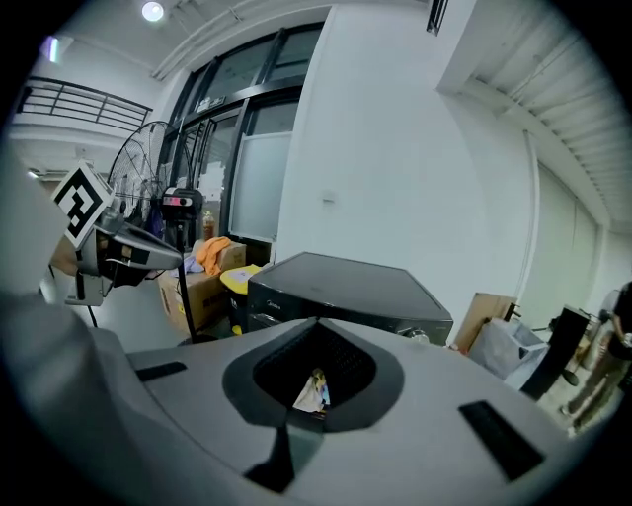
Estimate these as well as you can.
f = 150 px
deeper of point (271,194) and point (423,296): Point (271,194)
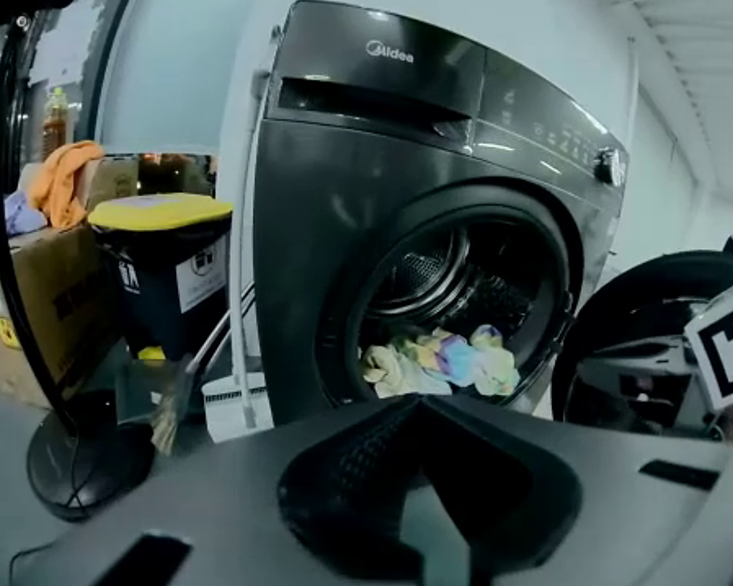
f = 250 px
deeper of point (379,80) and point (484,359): Point (484,359)
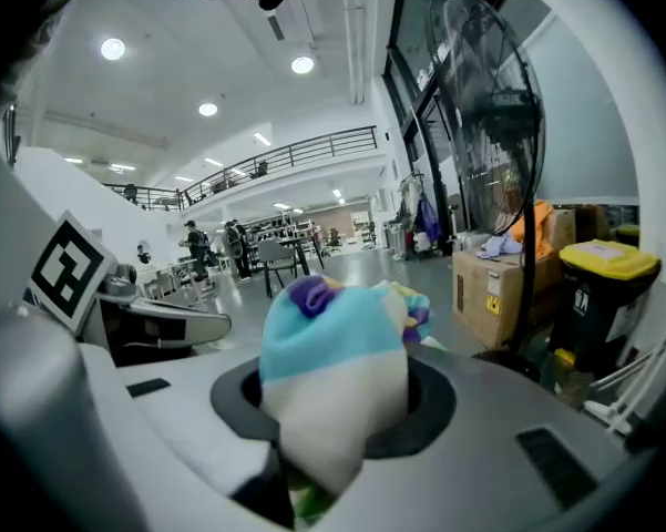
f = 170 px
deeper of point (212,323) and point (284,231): Point (284,231)
